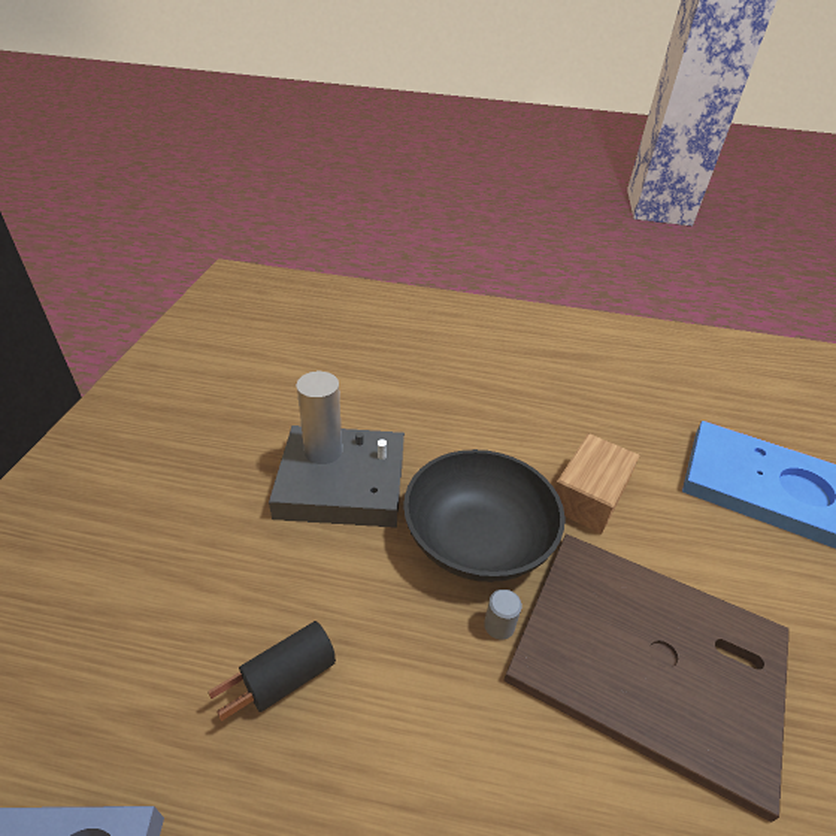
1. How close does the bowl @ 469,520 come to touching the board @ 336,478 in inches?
0.3
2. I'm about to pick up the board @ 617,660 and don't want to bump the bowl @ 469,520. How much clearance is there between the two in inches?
0.4
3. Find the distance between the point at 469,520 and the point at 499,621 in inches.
3.4
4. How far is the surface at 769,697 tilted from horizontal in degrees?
0
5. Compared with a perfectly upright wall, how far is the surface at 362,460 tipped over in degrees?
90
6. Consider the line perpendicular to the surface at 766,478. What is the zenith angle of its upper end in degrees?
2
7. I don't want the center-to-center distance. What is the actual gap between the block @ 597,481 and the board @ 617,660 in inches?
0.7
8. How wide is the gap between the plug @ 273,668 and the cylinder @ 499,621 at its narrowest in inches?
3.5
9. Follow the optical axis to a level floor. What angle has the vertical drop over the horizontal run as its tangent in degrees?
42
